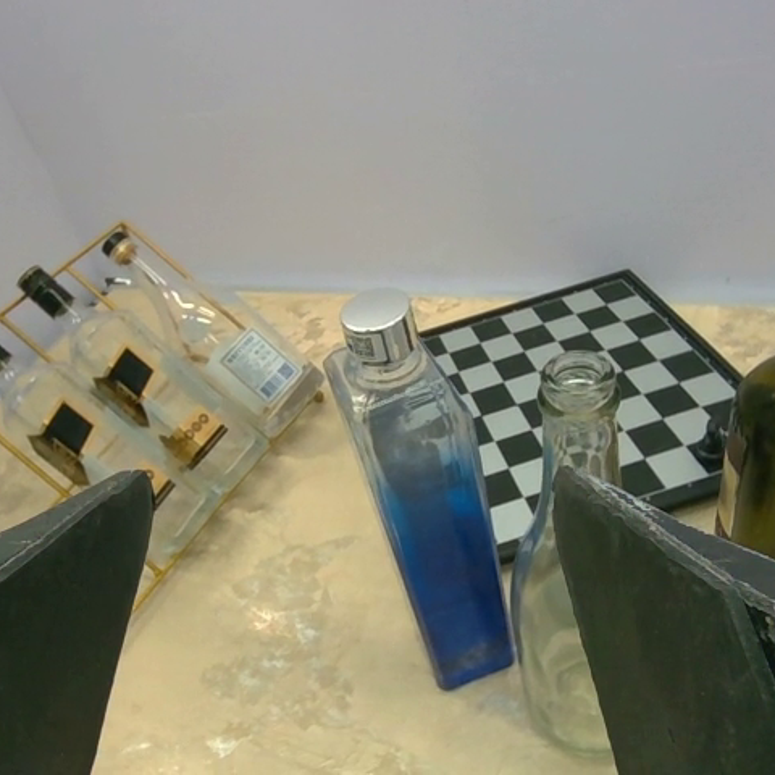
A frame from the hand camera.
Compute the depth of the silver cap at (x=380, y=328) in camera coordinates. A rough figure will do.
approx. 31 cm
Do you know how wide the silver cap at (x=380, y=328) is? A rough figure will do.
approx. 3 cm
